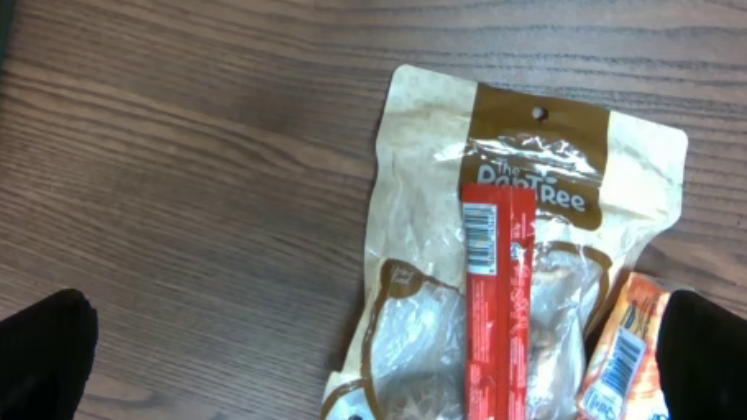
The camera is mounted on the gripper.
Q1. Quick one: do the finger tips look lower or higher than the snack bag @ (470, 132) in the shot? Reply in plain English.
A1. In the shot, the finger tips appear lower than the snack bag @ (470, 132).

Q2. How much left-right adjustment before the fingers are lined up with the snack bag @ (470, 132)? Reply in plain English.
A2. Lining my fingers up with the snack bag @ (470, 132) takes a sideways move of 2.0 in to the right.

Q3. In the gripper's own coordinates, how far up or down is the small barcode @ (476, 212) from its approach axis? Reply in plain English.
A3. For the arm to point straight at the small barcode @ (476, 212), its up/down shift in the gripper frame is 2.8 in down.

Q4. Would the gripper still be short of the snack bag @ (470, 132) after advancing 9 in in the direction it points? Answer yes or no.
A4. No.

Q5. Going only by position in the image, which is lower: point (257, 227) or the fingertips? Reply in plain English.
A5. The fingertips are lower in the image.

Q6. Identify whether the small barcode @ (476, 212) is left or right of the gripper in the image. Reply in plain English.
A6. To bring the tool in line with the small barcode @ (476, 212), nudge it right.

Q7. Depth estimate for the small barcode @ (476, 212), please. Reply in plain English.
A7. From where the picture was taken, the small barcode @ (476, 212) is about 9.8 in away.

